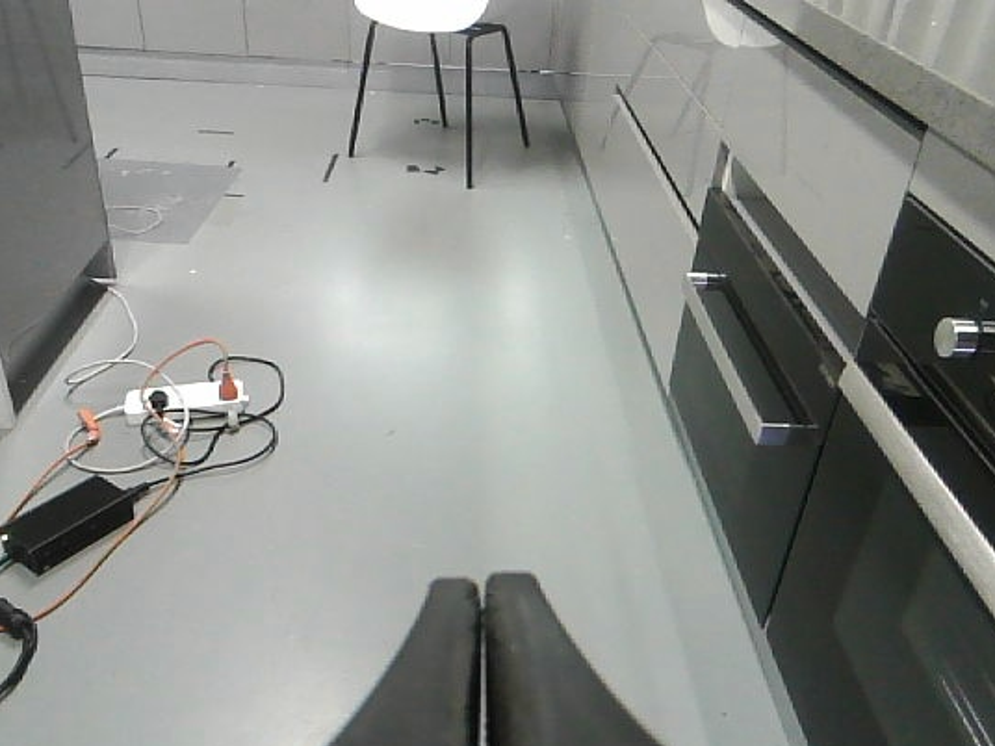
Input: If someone viewed this photo upside down, would the oven at (x=932, y=626) look higher than the white power strip at (x=201, y=398) to them? Format: JSON
Output: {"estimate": "yes"}
Input: A lid slides in horizontally and hides the white power strip at (x=201, y=398) only after hiding the oven at (x=932, y=626). From which side of the image does it enter: left or right? Format: JSON
Output: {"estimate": "right"}
Input: From the camera's view, the space between the black adapter brick at (x=82, y=514) and the oven at (x=932, y=626) lies on which side of the black adapter brick at (x=82, y=514), right or left? Format: JSON
Output: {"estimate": "right"}
Input: If this scene were split into depth-ordered layers for compositing, would the layer for the oven at (x=932, y=626) sit above the layer for the white power strip at (x=201, y=398)? Format: JSON
Output: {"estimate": "yes"}
Input: For a loop over y counting up from 0 in top-left-origin pixel coordinates, which is reached first, the black adapter brick at (x=82, y=514) or the oven at (x=932, y=626)? Format: JSON
Output: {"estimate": "the black adapter brick"}
Input: A shout from the camera bounces off each object. Which of the black adapter brick at (x=82, y=514) or the oven at (x=932, y=626) sends its echo back quicker? Format: JSON
Output: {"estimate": "the oven"}
